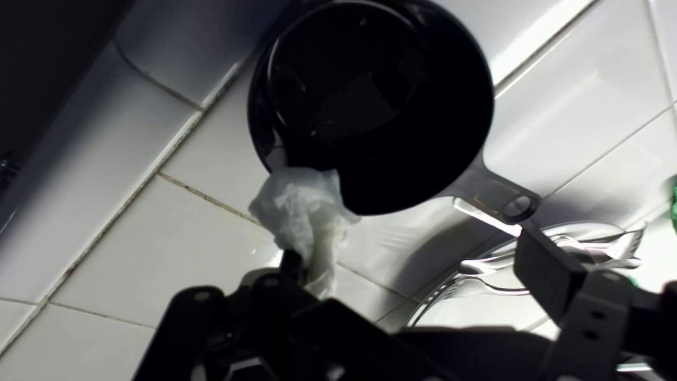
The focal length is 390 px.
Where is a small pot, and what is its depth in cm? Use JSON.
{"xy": [370, 105], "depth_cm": 18.9}
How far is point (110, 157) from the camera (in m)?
0.175
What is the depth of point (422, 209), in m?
0.253
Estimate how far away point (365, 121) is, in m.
0.194
